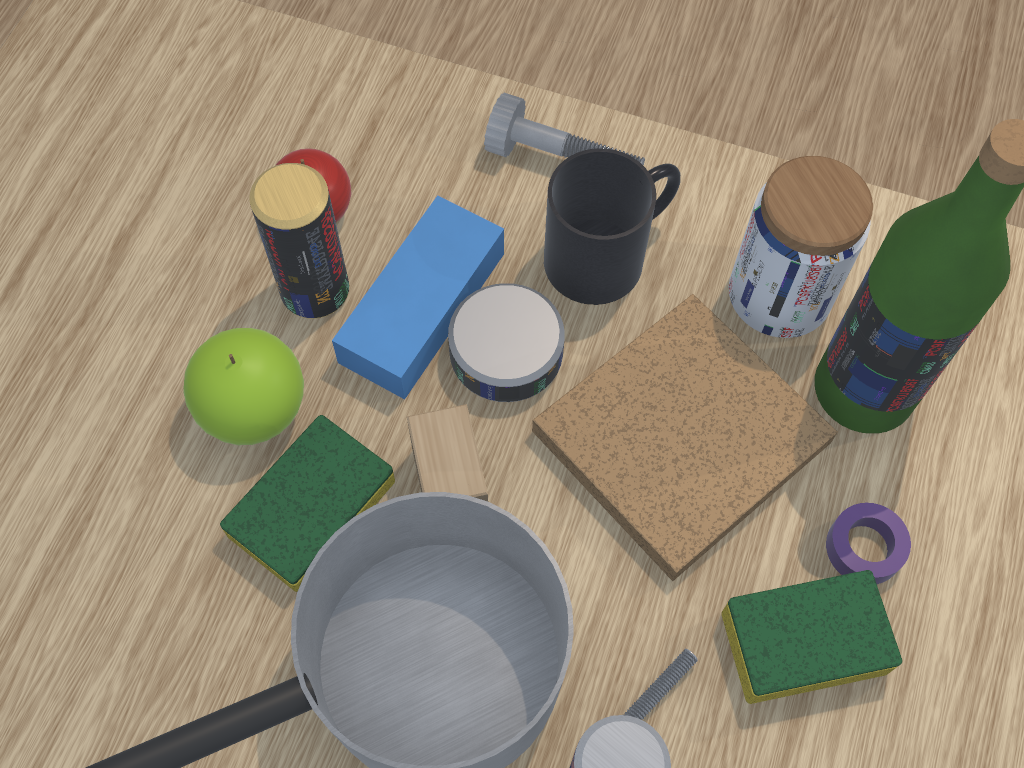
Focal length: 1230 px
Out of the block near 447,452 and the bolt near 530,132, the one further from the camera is the bolt.
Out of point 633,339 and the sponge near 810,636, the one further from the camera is point 633,339.
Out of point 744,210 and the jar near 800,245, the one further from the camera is point 744,210.
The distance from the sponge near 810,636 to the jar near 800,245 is 10.1 inches.
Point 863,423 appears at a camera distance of 34.9 inches.
